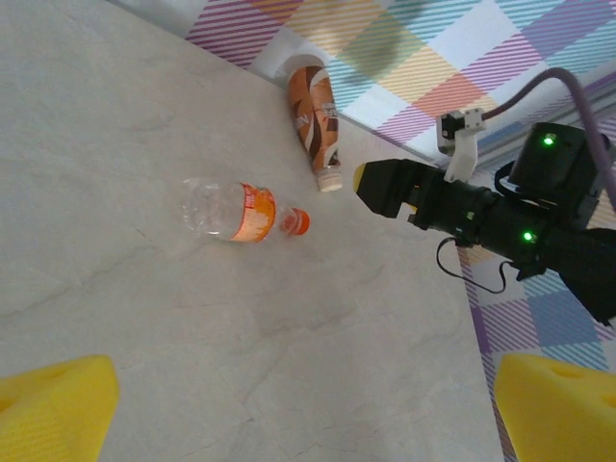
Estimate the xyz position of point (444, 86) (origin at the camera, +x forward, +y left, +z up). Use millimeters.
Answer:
(587, -221, 228)

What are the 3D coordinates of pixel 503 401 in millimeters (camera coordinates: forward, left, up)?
(91, -49, -41)

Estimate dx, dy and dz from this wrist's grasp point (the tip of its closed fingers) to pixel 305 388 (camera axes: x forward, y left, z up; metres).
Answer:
(0.310, -0.002, -0.131)

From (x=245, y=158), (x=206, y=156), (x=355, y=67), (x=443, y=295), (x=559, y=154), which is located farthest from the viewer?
(x=443, y=295)

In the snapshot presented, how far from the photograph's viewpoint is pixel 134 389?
0.30 m

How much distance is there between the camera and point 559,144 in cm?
30.4

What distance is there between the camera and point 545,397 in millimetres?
76

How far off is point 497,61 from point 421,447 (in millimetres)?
550

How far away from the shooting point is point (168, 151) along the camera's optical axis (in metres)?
0.39

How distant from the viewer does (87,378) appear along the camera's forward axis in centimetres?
8.1

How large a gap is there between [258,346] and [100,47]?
341 millimetres

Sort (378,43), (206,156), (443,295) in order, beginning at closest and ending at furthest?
1. (206,156)
2. (378,43)
3. (443,295)

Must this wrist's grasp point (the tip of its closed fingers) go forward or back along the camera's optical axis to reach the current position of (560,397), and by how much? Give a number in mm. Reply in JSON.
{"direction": "back", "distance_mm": 21}

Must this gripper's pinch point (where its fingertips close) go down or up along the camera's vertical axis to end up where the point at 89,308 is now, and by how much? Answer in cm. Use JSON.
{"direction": "down", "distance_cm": 2.5}

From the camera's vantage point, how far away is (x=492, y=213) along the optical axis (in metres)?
0.35

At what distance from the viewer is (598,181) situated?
0.30 m

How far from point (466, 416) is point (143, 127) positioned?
600 mm

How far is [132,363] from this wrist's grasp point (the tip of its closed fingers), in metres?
0.26

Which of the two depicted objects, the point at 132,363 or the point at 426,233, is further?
the point at 426,233

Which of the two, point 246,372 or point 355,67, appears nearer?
point 246,372

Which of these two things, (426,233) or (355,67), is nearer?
(355,67)

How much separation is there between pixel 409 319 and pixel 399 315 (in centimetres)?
2.2

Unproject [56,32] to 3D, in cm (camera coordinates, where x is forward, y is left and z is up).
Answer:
(35.0, 23.1, 18.7)

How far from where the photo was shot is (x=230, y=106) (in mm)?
465

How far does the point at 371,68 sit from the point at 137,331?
454mm

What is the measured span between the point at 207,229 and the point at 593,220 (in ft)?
2.12

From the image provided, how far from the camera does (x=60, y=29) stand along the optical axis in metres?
0.35
